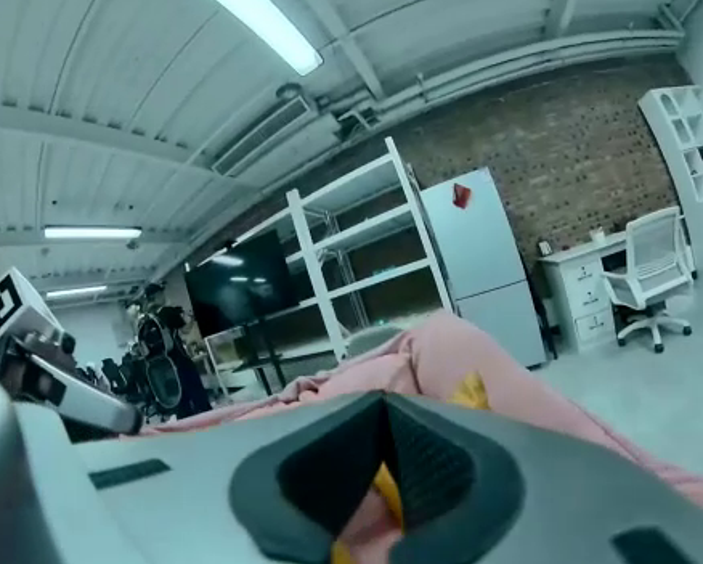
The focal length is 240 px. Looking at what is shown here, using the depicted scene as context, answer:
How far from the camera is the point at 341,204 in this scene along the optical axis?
93.49 inches

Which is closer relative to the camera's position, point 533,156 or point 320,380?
point 320,380

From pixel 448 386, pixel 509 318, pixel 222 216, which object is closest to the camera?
pixel 448 386

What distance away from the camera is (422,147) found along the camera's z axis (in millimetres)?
2107

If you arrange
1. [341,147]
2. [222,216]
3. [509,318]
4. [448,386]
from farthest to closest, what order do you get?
1. [222,216]
2. [341,147]
3. [509,318]
4. [448,386]

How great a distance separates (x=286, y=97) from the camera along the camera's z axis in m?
1.521

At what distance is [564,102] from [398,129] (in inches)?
66.46

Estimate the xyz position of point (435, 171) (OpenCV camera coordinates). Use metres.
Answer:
(0.785, -1.069, 2.089)

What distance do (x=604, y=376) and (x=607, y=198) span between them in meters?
1.606

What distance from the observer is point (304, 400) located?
33.7 cm

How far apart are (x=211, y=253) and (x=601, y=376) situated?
4666 mm

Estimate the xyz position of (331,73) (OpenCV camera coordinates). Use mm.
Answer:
(-230, -1792, 1707)

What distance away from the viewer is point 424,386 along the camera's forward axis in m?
0.372

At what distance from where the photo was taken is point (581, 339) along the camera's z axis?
1240mm

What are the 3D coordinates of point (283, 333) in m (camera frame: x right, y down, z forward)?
(-0.832, 0.620, 2.907)

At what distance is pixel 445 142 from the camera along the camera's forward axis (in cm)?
200.6

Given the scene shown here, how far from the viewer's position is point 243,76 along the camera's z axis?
4.905ft

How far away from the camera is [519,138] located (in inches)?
66.44

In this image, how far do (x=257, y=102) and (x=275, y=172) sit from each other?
0.831 m

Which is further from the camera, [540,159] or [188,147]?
[188,147]

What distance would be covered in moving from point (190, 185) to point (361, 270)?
2.315m

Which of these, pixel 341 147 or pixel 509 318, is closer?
pixel 509 318

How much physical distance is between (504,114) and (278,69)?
203.9 centimetres
